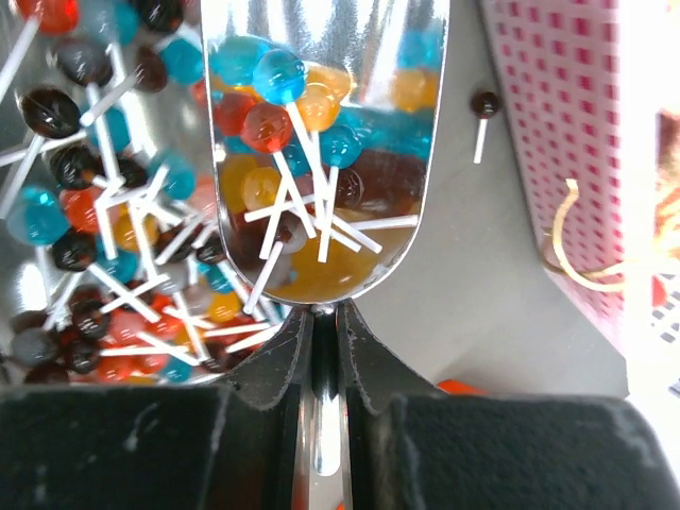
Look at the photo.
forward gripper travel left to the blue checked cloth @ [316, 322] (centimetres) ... not in this picture
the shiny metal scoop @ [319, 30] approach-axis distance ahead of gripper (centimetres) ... 3.8
